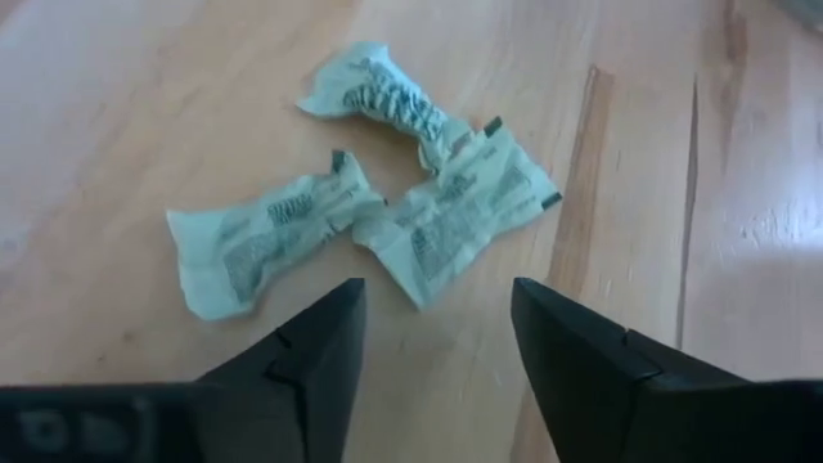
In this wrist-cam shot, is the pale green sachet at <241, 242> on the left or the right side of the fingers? Left
